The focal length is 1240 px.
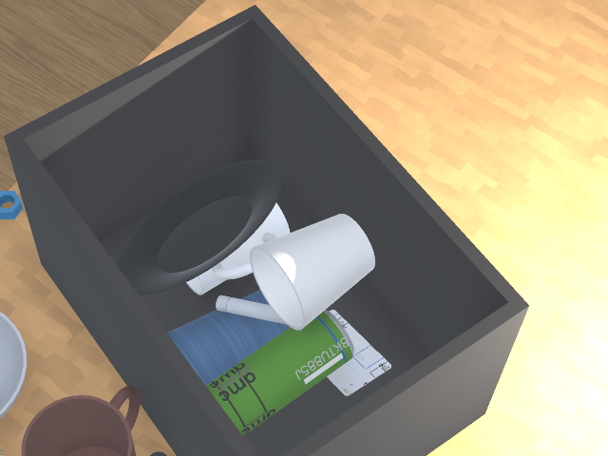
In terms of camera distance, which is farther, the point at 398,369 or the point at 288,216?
the point at 288,216

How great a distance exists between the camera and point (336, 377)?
1111 mm

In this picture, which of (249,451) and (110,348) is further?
(110,348)

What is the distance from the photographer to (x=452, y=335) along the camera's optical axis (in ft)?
3.655

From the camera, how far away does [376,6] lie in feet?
4.702

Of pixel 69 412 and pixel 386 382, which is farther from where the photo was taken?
pixel 386 382

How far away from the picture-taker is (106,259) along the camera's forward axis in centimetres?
99.4

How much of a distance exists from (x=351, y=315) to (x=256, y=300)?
0.393ft

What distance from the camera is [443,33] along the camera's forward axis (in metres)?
1.415

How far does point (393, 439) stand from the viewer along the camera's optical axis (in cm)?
103.2

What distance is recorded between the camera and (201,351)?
3.624ft

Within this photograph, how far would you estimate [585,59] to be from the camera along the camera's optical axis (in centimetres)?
140.3

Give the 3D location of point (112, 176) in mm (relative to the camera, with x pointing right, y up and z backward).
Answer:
(-182, 49, -1180)

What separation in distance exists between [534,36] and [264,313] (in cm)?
51.6

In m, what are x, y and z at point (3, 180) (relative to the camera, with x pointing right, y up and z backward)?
(-0.551, 0.086, -2.277)

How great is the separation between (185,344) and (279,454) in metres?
0.138

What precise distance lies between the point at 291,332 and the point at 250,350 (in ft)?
0.243
